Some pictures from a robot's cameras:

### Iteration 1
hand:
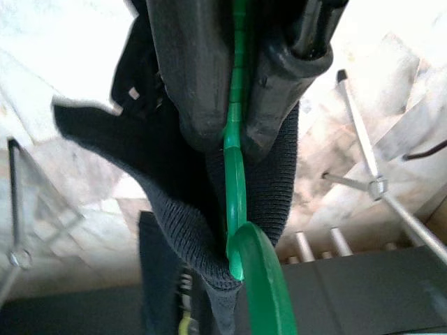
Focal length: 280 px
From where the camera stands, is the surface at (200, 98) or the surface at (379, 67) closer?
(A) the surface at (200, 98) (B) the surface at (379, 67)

(A)

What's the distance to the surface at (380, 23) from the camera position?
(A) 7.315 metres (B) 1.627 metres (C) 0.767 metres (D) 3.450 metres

(C)


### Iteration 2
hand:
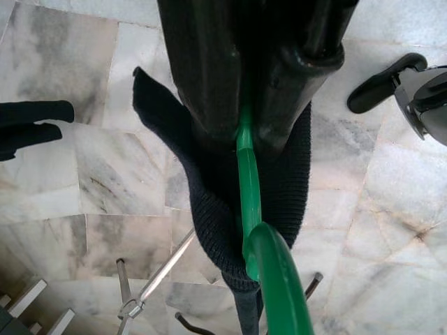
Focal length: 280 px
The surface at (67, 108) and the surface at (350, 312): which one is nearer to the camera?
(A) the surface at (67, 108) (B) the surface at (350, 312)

(A)

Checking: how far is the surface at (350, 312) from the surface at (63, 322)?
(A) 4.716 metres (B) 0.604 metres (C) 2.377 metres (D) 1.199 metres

(D)

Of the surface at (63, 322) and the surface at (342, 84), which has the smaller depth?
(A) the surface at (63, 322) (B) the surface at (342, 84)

(B)

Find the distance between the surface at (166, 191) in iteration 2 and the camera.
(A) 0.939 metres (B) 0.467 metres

(A)

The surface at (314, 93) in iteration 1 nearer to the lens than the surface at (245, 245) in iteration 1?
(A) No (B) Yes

(A)

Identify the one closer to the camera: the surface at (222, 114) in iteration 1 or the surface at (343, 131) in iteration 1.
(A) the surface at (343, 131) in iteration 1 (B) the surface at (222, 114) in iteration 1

(B)

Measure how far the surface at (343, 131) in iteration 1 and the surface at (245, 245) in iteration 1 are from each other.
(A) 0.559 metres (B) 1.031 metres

(B)

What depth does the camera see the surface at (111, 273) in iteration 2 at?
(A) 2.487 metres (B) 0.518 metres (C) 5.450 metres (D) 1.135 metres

(D)

